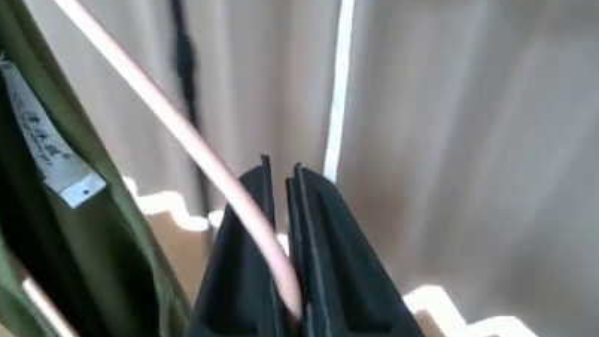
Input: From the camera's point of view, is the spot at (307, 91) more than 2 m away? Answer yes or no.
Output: No.
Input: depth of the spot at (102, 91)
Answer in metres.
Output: Around 1.016 m.
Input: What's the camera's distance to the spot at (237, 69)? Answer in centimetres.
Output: Around 80.3 cm.
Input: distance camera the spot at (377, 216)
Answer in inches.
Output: Around 39.1 in.
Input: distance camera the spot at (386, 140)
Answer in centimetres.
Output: Around 84.5 cm.
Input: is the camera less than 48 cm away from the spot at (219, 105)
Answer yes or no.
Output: No.
